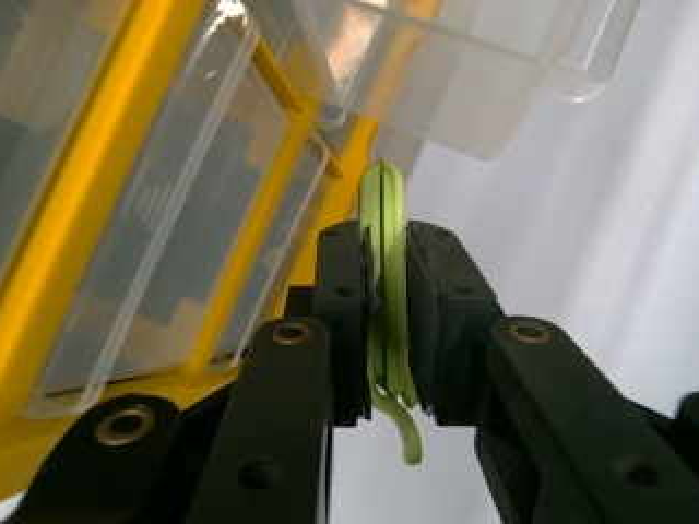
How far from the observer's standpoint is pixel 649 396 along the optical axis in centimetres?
26.9

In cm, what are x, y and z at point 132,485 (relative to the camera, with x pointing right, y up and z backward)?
(-2.4, -2.5, -5.2)

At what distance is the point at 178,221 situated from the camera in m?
0.149

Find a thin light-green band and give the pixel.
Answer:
(385,284)

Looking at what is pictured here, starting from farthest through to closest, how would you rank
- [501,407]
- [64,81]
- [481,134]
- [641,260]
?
1. [641,260]
2. [481,134]
3. [64,81]
4. [501,407]

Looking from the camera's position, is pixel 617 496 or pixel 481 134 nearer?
pixel 617 496

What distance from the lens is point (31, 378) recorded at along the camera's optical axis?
11.1cm

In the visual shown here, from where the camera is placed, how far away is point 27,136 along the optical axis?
4.04 inches

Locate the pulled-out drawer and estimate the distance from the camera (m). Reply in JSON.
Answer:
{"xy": [457, 66], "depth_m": 0.122}

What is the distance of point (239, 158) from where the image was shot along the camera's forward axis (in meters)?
0.170

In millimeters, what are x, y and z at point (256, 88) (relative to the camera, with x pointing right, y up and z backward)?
(-32, 60, -164)

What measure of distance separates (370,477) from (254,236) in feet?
0.570

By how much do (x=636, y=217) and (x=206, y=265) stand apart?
0.251 metres

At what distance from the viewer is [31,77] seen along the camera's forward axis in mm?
100

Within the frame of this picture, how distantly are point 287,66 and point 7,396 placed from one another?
131mm

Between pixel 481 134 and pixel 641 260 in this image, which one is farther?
pixel 641 260

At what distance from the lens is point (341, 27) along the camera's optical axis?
0.130m

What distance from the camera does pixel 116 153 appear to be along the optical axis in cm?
10.8

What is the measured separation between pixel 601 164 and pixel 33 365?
0.995 ft
